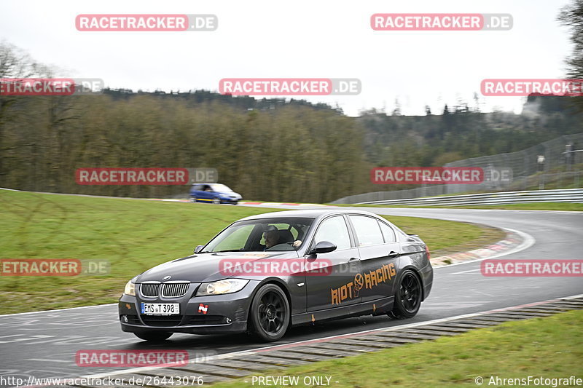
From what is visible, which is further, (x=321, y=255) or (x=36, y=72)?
(x=36, y=72)

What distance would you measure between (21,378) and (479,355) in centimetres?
420

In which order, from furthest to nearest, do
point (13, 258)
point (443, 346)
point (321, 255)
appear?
point (13, 258) → point (321, 255) → point (443, 346)

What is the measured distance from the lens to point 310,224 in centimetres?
931

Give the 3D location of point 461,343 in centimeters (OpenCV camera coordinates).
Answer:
(176, 154, 748)

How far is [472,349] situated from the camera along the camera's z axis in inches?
278

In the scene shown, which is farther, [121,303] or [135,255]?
[135,255]

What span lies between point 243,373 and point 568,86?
32.7m

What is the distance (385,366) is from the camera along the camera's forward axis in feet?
21.0

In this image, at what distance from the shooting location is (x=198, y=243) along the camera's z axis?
21.5 metres

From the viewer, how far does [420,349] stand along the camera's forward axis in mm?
7266

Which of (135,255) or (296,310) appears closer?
(296,310)

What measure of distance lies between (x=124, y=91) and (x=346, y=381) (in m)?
72.1

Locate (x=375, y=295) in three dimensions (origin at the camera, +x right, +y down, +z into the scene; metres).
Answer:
(1.13, 1.37, 9.74)

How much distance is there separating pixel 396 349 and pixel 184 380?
2.29 meters

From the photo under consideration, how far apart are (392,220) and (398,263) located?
1946cm

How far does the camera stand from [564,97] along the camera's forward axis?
38.0 meters

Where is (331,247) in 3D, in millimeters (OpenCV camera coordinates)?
(495, 651, 8883)

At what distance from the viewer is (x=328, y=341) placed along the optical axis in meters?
8.16

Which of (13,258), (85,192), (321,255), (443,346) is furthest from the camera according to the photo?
(85,192)

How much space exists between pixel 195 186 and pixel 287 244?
44.2 m

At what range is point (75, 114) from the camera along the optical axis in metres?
66.4

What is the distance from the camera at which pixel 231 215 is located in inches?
1110
